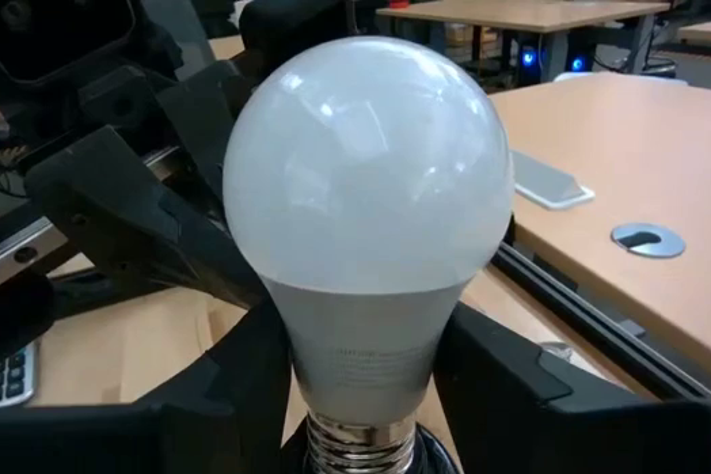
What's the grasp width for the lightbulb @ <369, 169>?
49 millimetres
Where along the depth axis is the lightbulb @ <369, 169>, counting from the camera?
69 millimetres
